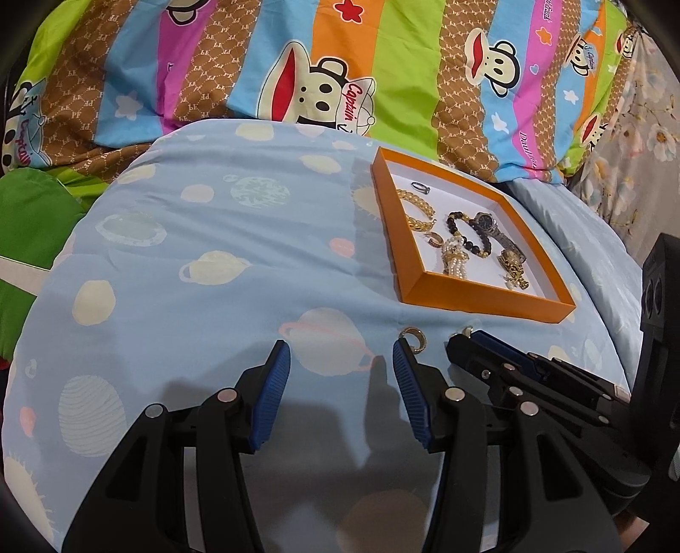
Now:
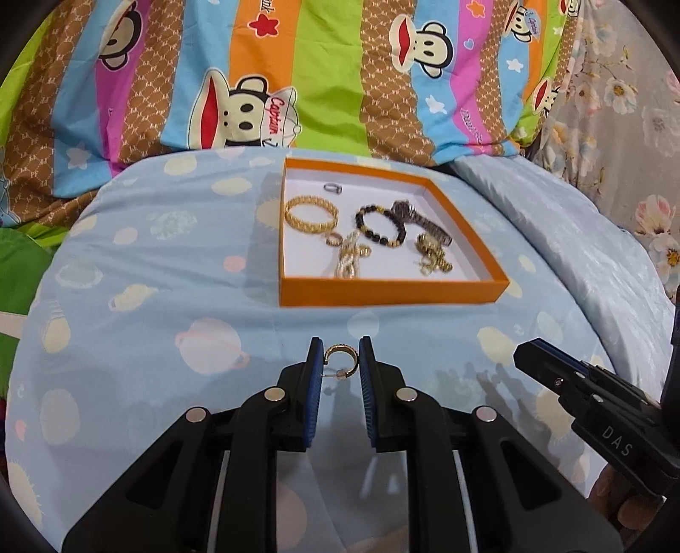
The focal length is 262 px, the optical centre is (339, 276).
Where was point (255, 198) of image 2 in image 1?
[349, 181]
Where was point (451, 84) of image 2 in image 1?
[513, 105]
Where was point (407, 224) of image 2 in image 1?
[489, 237]
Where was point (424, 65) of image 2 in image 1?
[493, 82]
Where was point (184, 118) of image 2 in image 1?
[255, 85]
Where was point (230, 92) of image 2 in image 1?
[310, 69]
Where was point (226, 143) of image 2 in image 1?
[299, 119]
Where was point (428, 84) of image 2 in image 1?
[494, 102]
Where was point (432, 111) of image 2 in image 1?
[496, 128]
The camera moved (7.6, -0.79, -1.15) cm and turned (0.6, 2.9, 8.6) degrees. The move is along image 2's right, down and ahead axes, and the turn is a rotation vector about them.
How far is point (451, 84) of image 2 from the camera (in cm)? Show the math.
In image 1: (513, 105)
Lens distortion: too large to triangulate
Estimated depth ≈ 51.9 cm
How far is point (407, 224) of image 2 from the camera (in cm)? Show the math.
In image 1: (489, 237)
Lens distortion: too large to triangulate
Estimated depth ≈ 29.7 cm
